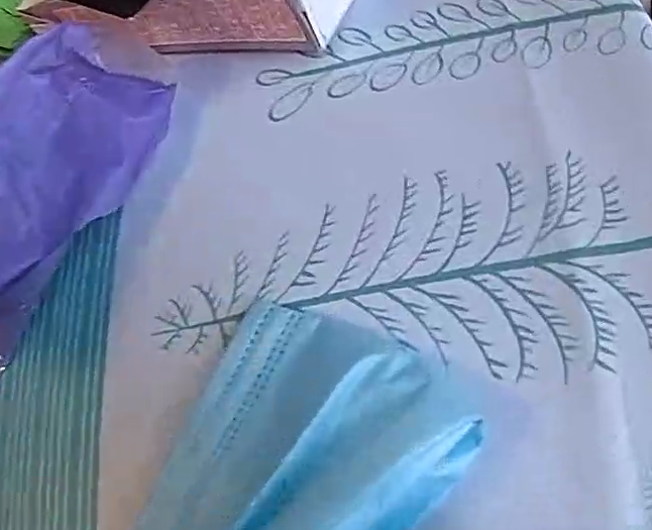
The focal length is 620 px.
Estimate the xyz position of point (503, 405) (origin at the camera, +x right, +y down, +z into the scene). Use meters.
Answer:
(0.041, 0.031, 0.134)

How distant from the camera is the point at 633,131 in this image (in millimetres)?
155

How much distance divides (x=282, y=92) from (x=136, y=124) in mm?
49

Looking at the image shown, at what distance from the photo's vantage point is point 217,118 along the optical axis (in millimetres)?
207

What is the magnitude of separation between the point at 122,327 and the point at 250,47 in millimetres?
108

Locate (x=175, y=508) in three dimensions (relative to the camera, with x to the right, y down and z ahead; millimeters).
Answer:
(-38, 60, 142)

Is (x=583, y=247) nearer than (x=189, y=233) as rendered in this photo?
Yes

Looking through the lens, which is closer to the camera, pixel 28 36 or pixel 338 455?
pixel 338 455

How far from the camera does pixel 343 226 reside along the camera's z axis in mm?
170

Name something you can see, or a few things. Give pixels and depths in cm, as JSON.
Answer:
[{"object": "blue face mask", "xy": [304, 469], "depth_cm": 13.0}]

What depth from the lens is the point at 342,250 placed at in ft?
0.545

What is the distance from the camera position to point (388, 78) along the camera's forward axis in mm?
190

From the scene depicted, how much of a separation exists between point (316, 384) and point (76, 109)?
11.9 cm

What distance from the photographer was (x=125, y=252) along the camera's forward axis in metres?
0.193

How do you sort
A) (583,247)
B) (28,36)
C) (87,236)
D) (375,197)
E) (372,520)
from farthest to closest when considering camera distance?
(28,36)
(87,236)
(375,197)
(583,247)
(372,520)

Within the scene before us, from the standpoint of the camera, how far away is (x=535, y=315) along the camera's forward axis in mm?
141

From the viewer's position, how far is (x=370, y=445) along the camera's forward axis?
0.415 feet

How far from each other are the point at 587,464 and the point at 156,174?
0.160 meters
